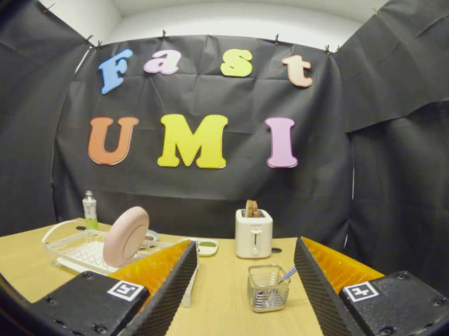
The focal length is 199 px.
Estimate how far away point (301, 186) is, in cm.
104.6
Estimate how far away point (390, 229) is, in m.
0.683
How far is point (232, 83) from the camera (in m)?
1.055
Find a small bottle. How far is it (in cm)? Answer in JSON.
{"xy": [88, 210], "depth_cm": 57.7}
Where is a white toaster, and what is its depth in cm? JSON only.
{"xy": [254, 233], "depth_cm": 61.4}
